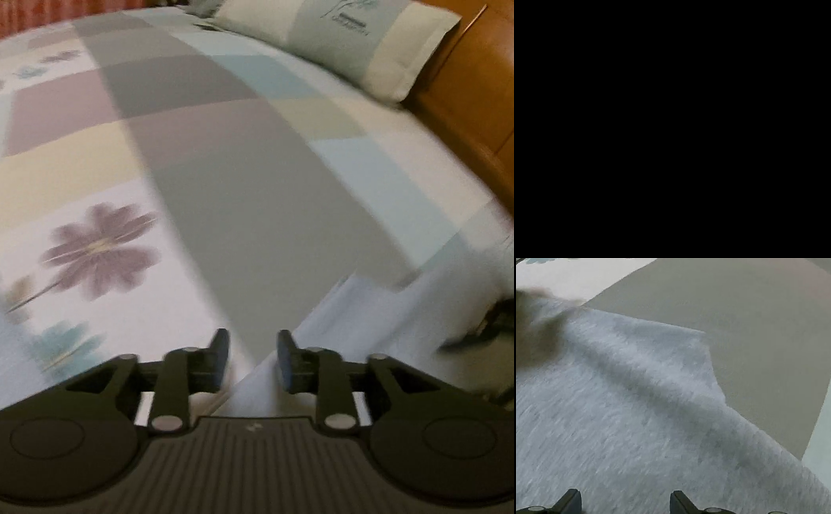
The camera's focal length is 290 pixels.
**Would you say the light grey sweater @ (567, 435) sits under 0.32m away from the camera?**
Yes

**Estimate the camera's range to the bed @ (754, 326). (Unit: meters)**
0.295m

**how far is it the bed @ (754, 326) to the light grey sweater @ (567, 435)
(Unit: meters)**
0.214m

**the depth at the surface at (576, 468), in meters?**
0.181m

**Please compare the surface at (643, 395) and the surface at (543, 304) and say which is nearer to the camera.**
The surface at (643, 395)

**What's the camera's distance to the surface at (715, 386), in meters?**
0.235m

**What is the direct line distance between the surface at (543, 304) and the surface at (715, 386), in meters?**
0.181m

